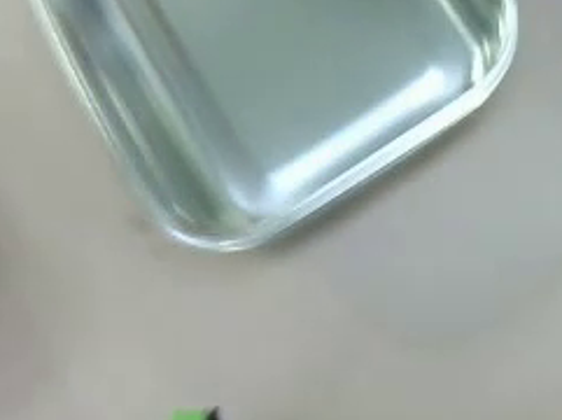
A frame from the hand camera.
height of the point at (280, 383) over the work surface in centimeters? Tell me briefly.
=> Its height is 0.0 centimeters.
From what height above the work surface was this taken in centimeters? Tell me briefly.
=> It's 29.0 centimeters up.
